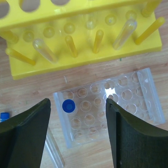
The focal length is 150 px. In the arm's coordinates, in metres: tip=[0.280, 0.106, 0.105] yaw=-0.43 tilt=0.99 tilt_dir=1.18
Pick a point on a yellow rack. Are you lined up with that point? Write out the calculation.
Yellow rack: pixel (84, 61)
Spot straight below the gripper: (83, 102)
Error right in the picture ≈ 0.001 m
Error up in the picture ≈ 0.060 m
Picture right, in the arm's axes = (cos(yaw), sin(yaw)) = (cos(-0.43), sin(-0.43)) = (0.909, -0.417)
Picture up, in the arm's axes = (-sin(yaw), cos(yaw)) = (0.417, 0.909)
Move = error right × picture right + error up × picture up = 0.001 × (0.909, -0.417) + 0.060 × (0.417, 0.909) = (0.026, 0.054) m
New position = tip + move = (0.280, 0.106) + (0.026, 0.054) = (0.306, 0.160) m
Distance to move = √(0.026² + 0.054²) = 0.060 m
Lined up (within 0.02 m)? 0.060 ≥ 0.02, so no
